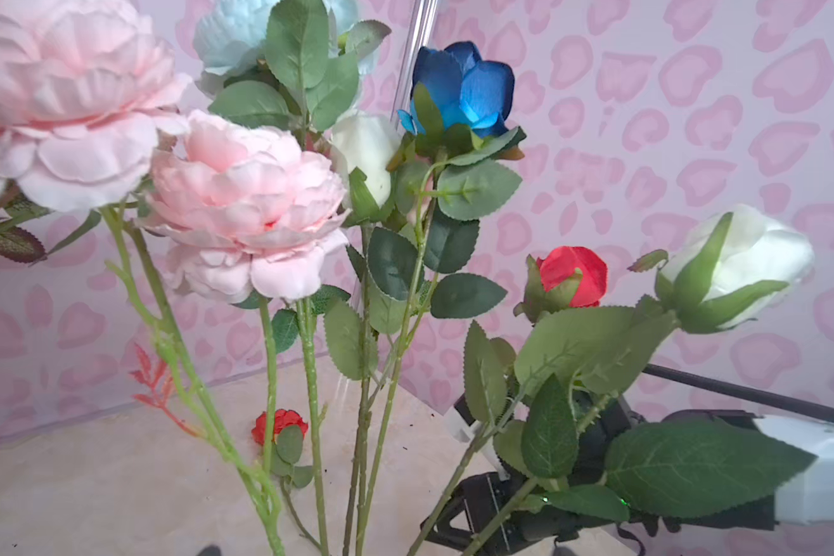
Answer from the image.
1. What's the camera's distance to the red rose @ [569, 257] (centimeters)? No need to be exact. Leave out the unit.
32
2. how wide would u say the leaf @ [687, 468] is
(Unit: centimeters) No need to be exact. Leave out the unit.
4
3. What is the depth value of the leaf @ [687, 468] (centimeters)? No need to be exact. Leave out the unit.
18
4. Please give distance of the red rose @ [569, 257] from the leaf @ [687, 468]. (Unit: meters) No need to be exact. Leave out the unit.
0.18
